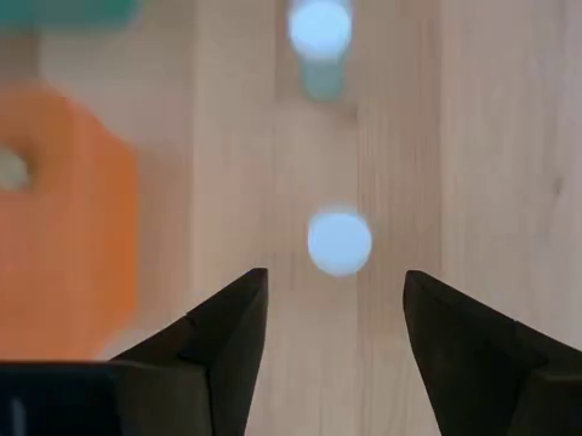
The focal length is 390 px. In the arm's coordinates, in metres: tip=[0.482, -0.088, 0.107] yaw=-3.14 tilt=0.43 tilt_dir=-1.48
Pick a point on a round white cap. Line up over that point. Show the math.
Round white cap: at (344, 256)
Where the gripper would land: (329, 270)
Offset right in the picture ≈ 0.005 m
Offset up in the picture ≈ 0.009 m
Picture right, in the arm's axes = (cos(yaw), sin(yaw)) = (cos(-3.14), sin(-3.14)) = (-1.000, -0.002)
Picture up, in the arm's axes = (-sin(yaw), cos(yaw)) = (0.002, -1.000)
Move = offset right × picture right + offset up × picture up = 0.005 × (-1.000, -0.002) + 0.009 × (0.002, -1.000) = (-0.005, -0.009) m
Target = tip + move = (0.482, -0.088) + (-0.005, -0.009) = (0.477, -0.097) m
Length of the move = √((-0.005)² + (-0.009)²) = 0.010 m
Already lined up (within 0.02 m)? 0.010 < 0.02, so yes
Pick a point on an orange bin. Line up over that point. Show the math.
Orange bin: at (38, 242)
Where the gripper would land: (329, 270)
Offset right in the picture ≈ -0.167 m
Offset up in the picture ≈ 0.016 m
Picture right, in the arm's axes = (cos(yaw), sin(yaw)) = (cos(-3.14), sin(-3.14)) = (-1.000, -0.002)
Picture up, in the arm's axes = (-sin(yaw), cos(yaw)) = (0.002, -1.000)
Move = offset right × picture right + offset up × picture up = -0.167 × (-1.000, -0.002) + 0.016 × (0.002, -1.000) = (0.167, -0.016) m
Target = tip + move = (0.482, -0.088) + (0.167, -0.016) = (0.649, -0.104) m
Length of the move = √(0.167² + (-0.016)²) = 0.168 m
Already lined up (within 0.02 m)? 0.168 ≥ 0.02, so no
